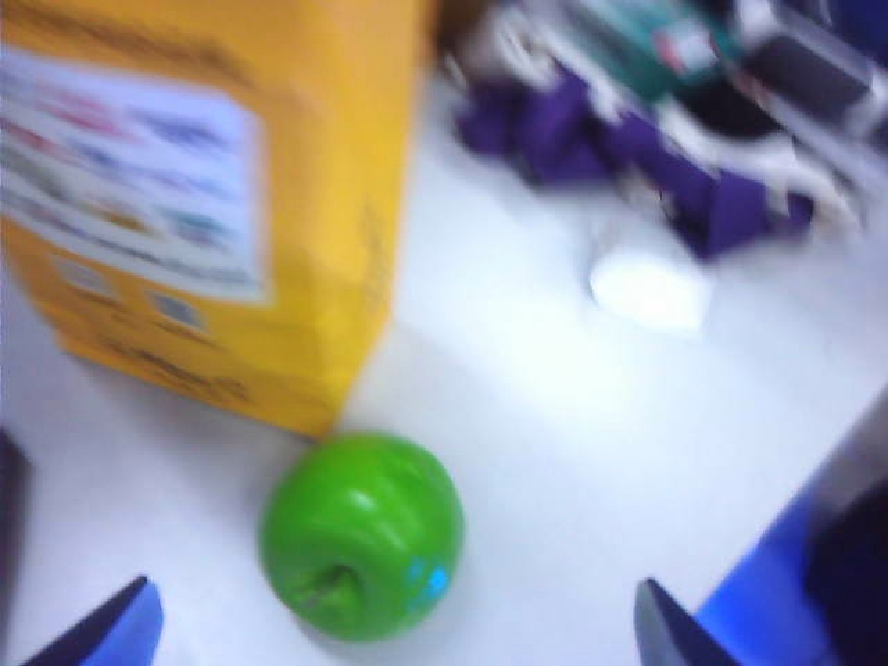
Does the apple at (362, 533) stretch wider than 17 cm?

No.

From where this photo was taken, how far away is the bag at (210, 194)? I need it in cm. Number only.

19.3

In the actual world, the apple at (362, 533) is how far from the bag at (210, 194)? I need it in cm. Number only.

12.6

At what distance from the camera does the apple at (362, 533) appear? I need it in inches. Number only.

8.9

